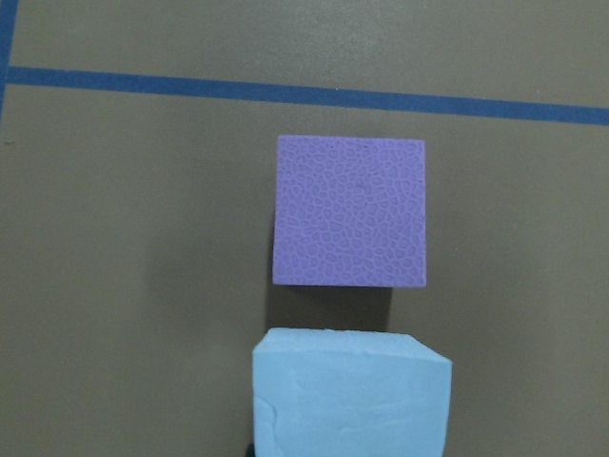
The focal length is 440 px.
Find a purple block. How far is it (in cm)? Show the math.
Pixel: (350, 211)
Endpoints: (275, 210), (425, 212)
Size in the image = sqrt((425 - 275)^2 + (212 - 210)^2) = 150 px
Actual size: about 6.1 cm
Depth = focal length * actual size / size in the image = 440 * 6.1 / 150 = 17.9 cm
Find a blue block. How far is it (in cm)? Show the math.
Pixel: (350, 393)
Endpoints: (253, 392), (450, 392)
Size in the image = 450 - 253 = 197 px
Actual size: about 6.2 cm
Depth = focal length * actual size / size in the image = 440 * 6.2 / 197 = 13.8 cm
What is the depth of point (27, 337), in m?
0.226
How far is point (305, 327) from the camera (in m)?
0.230
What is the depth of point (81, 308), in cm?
22.8
